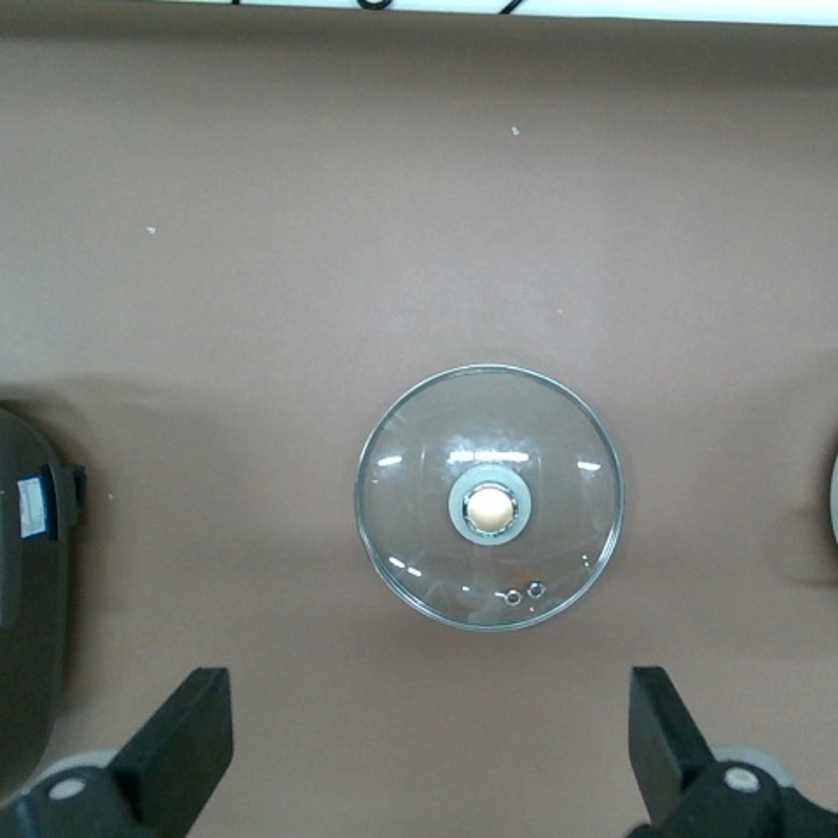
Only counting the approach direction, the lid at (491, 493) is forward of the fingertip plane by 40 centimetres.
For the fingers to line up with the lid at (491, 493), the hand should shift 2 centimetres right.
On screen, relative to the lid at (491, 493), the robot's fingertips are lower.
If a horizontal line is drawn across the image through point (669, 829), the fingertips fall above it.
